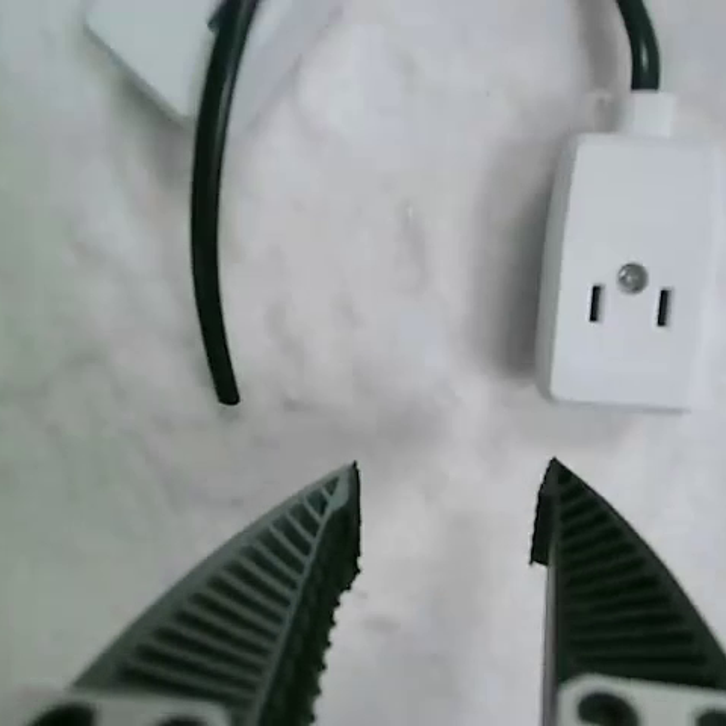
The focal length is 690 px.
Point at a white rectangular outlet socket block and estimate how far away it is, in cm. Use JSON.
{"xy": [637, 197], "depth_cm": 12.2}
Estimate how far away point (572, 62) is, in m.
0.122
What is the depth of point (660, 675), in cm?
8.0
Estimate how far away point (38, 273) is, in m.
0.143
